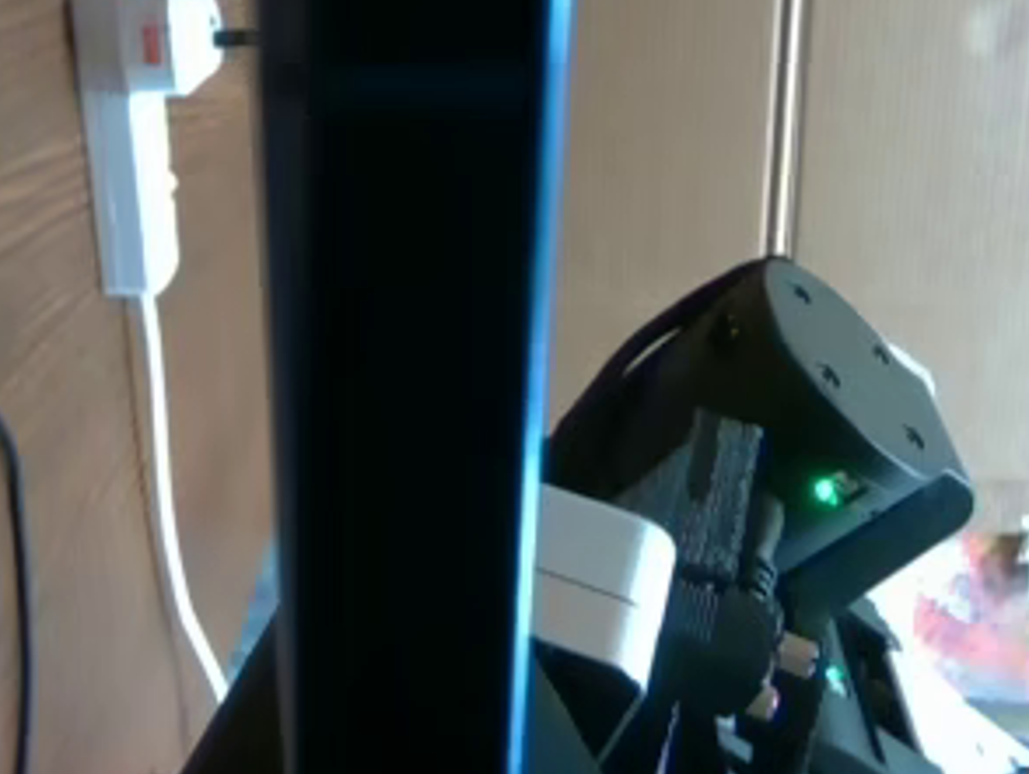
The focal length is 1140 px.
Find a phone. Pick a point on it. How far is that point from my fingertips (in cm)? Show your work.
Where the fingertips would meet: at (401, 650), depth ≈ 9.5 cm
Phone: at (411, 141), depth ≈ 4.7 cm
Forward = object depth - fingertip depth = 4.7 - 9.5 = -4.8 cm
Right of the fingertips ≈ 0.1 cm
Down from the fingertips ≈ -3.8 cm
Total distance = √(forward² + right² + down²) = √((-4.8)² + 0.1² + (-3.8)²) = 6.1 cm
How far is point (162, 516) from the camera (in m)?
0.65
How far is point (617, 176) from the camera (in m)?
0.98
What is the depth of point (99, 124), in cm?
53.7
